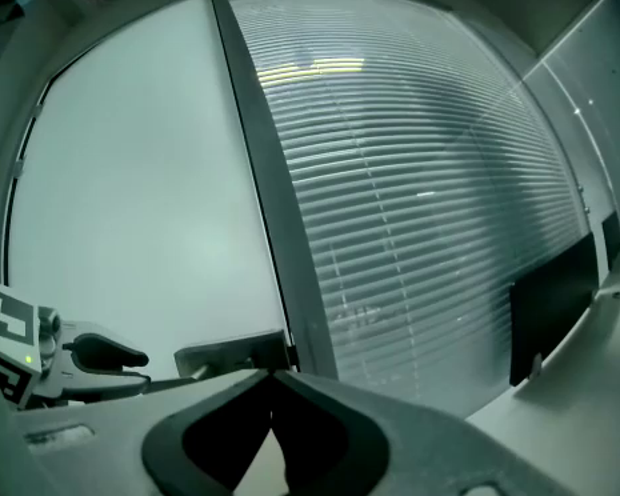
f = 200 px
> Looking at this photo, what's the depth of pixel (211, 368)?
22.4 centimetres
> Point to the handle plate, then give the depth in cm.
(232, 356), 23.7 centimetres
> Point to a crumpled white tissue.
I don't see any crumpled white tissue in this image.
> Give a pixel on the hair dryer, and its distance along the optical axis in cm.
I can't tell, because I don't see any hair dryer.
